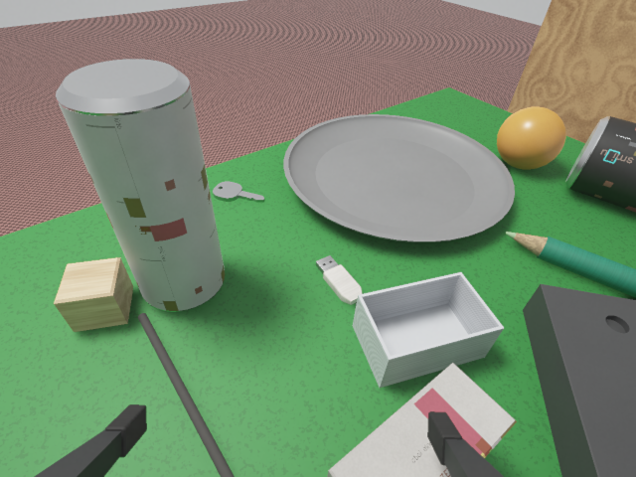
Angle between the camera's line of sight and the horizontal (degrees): 43
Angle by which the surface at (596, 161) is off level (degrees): 73
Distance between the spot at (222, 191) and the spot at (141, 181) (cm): 15.6
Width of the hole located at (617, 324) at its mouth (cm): 1.2
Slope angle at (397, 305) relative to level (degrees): 90
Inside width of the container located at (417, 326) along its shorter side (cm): 3.8
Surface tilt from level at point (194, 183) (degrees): 90
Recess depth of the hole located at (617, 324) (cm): 0.4
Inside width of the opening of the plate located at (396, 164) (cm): 19.4
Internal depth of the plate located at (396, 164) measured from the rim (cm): 1.3
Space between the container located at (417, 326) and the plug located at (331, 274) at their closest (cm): 1.4
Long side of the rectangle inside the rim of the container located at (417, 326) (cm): 6.4
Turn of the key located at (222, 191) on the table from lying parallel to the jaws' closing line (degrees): 18
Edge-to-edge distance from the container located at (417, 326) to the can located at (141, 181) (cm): 8.7
